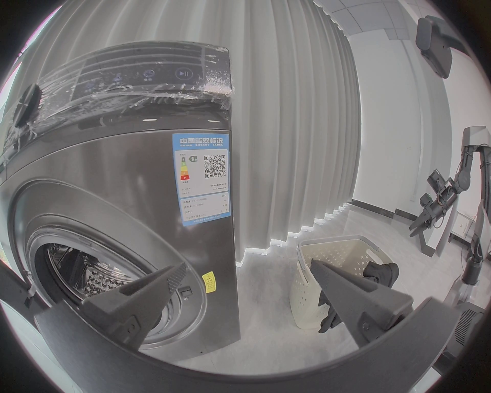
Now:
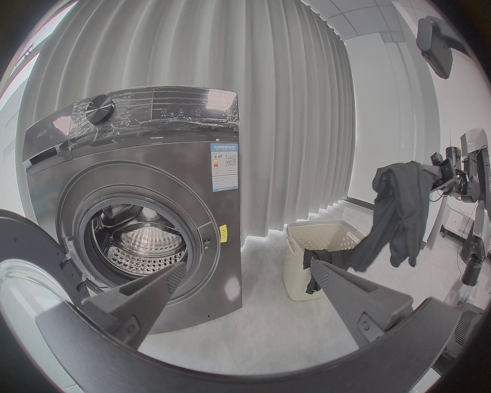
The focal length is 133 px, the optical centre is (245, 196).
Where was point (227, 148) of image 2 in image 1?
[207, 142]
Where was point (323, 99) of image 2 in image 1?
[330, 94]
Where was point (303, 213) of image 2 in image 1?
[308, 219]
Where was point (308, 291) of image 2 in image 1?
[322, 330]
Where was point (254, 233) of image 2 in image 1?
[254, 245]
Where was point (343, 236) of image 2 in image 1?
[361, 253]
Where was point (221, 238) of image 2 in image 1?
[207, 288]
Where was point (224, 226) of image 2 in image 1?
[210, 274]
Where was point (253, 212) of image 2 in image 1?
[253, 222]
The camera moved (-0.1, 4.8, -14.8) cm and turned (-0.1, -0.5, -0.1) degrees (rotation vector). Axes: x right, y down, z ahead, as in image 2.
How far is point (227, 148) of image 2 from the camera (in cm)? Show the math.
Same point in image 1: (207, 142)
Lens distortion: small
Without the rotation = (207, 142) rotated by (0.1, 0.5, 0.1) degrees = (208, 142)
Shift in x = 208 - 227 = -19 px
Pixels from centre = 208 - 245 = -37 px
Depth = (focal length × move right - pixels from centre × move ahead) / shift = (133 × (-0.1) - (-37) × (-14.8)) / (-19) = (-13.3 - 547.6) / (-19) = -560.9 / (-19) = 29.5 cm
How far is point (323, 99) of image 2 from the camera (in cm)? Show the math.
Same point in image 1: (330, 94)
Lens distortion: too large to triangulate
Depth ≈ 105.3 cm
